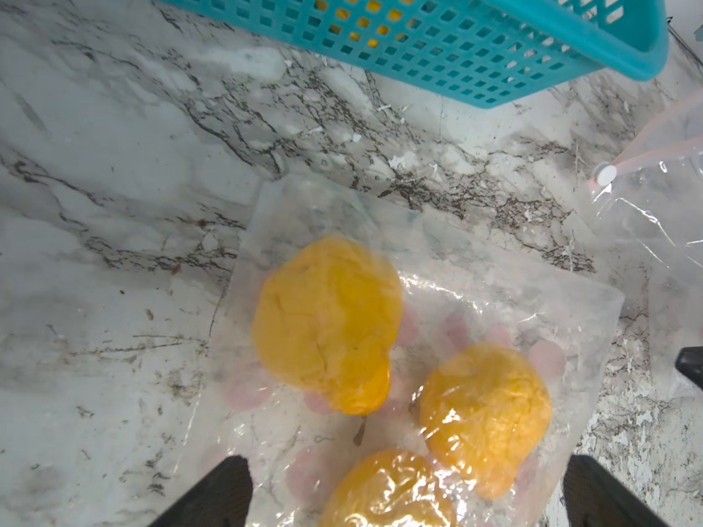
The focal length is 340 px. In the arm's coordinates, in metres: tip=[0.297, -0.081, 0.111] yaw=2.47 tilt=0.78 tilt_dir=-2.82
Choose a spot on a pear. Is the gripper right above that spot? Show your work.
Pear: at (393, 514)
Spot straight below the gripper: (313, 406)
Error right in the image ≈ 0.029 m
Error up in the image ≈ -0.041 m
Image right, in the arm's axes = (cos(yaw), sin(yaw)) = (cos(2.47), sin(2.47)) = (-0.783, 0.622)
Image up, in the arm's axes = (-sin(yaw), cos(yaw)) = (-0.622, -0.783)
Move = error right × image right + error up × image up = 0.029 × (-0.783, 0.622) + (-0.041) × (-0.622, -0.783) = (0.003, 0.050) m
Goal = tip + move = (0.297, -0.081) + (0.003, 0.050) = (0.300, -0.031) m
Length of the move = √(0.003² + 0.050²) = 0.050 m
Lined up (within 0.02 m)? 0.050 ≥ 0.02, so no
